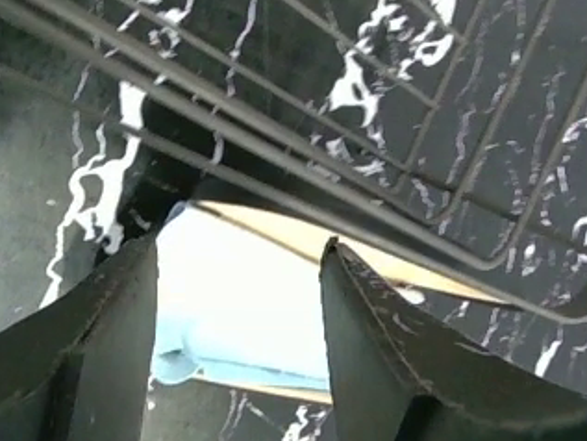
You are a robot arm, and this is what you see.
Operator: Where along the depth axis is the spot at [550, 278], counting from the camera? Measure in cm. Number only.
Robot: 44.2
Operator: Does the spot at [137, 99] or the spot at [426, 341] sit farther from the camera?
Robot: spot at [137, 99]
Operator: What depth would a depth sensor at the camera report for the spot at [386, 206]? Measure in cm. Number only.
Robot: 34.3
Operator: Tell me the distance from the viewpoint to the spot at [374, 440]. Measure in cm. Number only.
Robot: 10.1
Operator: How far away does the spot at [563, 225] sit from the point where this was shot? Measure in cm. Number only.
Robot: 43.5
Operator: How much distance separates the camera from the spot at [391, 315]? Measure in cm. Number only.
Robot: 10.6
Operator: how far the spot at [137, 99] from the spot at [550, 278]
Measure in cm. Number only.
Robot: 29.3
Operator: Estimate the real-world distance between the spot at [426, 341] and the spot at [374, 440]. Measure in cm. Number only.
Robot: 1.6
